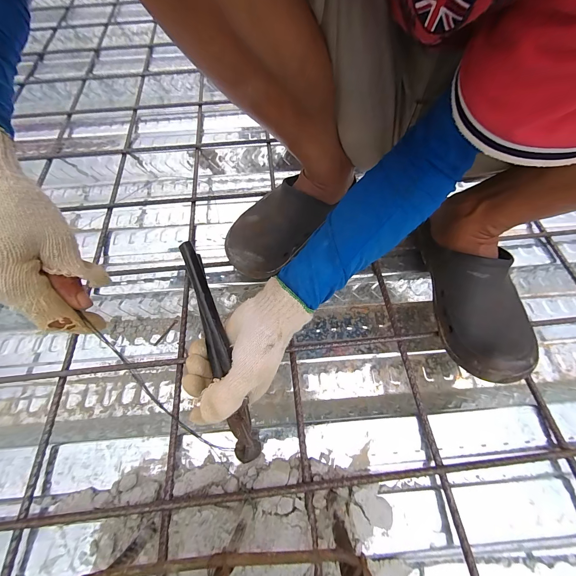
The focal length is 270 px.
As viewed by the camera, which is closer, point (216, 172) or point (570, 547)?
point (570, 547)

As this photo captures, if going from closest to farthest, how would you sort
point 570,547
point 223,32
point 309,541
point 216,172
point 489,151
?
1. point 223,32
2. point 489,151
3. point 309,541
4. point 570,547
5. point 216,172

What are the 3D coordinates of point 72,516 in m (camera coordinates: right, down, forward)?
(-0.220, 0.233, 0.277)

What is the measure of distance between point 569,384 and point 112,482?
0.625 m

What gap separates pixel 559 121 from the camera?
0.180 meters

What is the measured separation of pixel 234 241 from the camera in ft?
1.323

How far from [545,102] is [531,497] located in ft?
1.272

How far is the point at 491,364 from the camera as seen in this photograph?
0.996ft

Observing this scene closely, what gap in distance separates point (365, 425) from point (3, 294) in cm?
36.7

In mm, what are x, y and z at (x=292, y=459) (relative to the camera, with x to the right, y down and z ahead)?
(5, 200, 316)

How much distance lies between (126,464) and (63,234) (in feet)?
0.877

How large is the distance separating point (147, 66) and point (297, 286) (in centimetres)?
81.4

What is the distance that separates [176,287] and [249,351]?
217 millimetres

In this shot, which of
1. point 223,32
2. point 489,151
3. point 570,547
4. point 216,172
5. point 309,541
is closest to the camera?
point 223,32

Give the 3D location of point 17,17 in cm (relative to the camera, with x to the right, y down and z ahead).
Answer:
(-24.6, -24.6, 24.7)

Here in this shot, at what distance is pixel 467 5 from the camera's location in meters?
0.158

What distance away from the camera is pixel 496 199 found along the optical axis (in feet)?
1.016

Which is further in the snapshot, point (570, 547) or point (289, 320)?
point (570, 547)

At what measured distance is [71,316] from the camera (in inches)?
9.12

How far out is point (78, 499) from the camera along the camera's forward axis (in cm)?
29.7

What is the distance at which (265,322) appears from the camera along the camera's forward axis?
11.08 inches

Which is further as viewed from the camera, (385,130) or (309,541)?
(385,130)

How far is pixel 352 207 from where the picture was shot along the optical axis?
293mm
